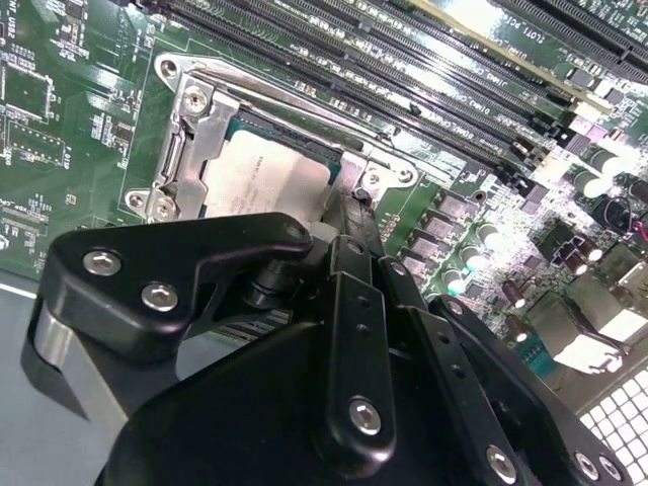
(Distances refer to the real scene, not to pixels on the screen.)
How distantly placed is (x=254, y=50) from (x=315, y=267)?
7.8 cm

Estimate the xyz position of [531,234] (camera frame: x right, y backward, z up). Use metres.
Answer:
(0.091, -0.173, 0.003)

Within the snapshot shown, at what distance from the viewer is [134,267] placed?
0.239 ft

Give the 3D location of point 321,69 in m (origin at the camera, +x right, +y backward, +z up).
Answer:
(0.000, -0.137, 0.059)

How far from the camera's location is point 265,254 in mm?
99

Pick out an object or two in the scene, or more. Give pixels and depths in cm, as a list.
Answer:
- cpu (266, 180): 15.2 cm
- green motherboard (60, 132): 15.2 cm

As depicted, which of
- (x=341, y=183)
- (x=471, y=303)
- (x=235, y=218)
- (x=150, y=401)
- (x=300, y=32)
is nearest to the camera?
(x=150, y=401)

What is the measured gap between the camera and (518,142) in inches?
5.75

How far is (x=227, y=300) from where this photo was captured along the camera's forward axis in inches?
4.11

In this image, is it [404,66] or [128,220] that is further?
[128,220]

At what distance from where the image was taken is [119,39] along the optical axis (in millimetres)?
135

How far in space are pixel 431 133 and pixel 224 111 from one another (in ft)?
0.25

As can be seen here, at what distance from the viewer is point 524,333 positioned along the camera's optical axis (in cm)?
18.8

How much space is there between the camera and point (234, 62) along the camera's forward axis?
0.14 m

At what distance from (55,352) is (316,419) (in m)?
0.05

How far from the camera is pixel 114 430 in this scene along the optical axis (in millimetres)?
61
